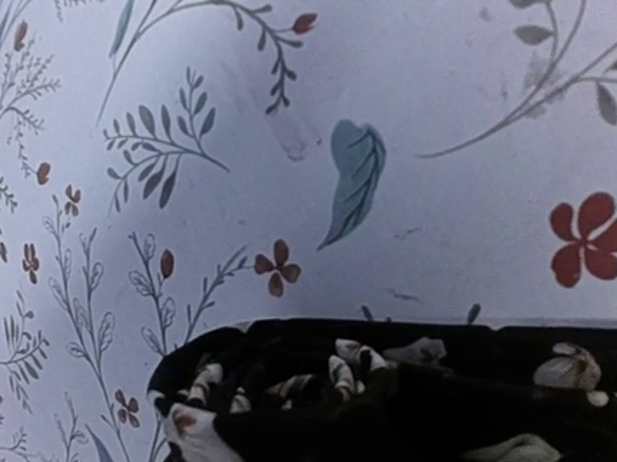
Input: Which is at a greater distance from the camera, point (569,107) or point (0,9)?
Output: point (0,9)
Input: Out of point (560,308) and point (136,358), which is closer in?
Output: point (560,308)
Input: Taking depth into account, what's the distance between point (0,9) and point (136,358) (centimeters)?
Output: 19.9 centimetres
Input: What's the camera depth reading for point (600,285) (centimeters)?
Output: 7.7 centimetres
Input: Any idea how far point (500,249) is from point (560,308) (centimeters)?
Output: 1.6 centimetres
